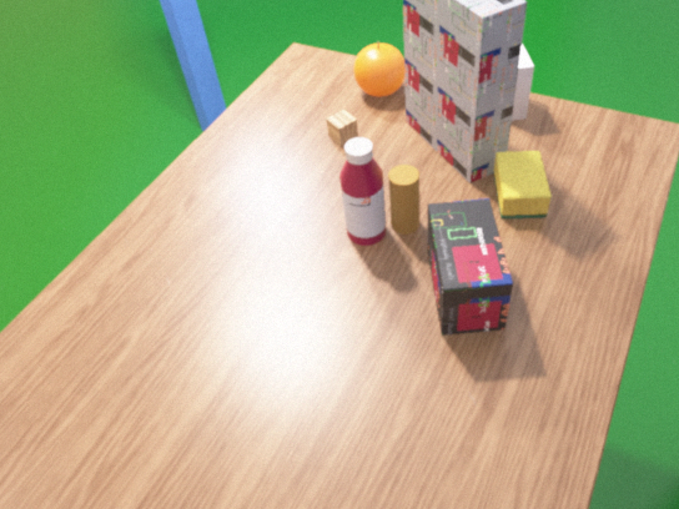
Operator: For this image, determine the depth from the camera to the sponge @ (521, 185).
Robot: 75.2 centimetres
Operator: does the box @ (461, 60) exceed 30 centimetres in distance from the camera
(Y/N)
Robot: Y
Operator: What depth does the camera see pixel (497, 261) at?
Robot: 62.2 centimetres
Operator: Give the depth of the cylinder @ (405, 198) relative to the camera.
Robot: 72.3 centimetres
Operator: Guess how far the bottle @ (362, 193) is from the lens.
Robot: 69.8 centimetres
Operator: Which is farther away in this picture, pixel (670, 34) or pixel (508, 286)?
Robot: pixel (670, 34)
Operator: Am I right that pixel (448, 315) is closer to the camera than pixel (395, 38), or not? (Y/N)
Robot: Y
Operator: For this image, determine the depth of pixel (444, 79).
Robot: 76.4 centimetres
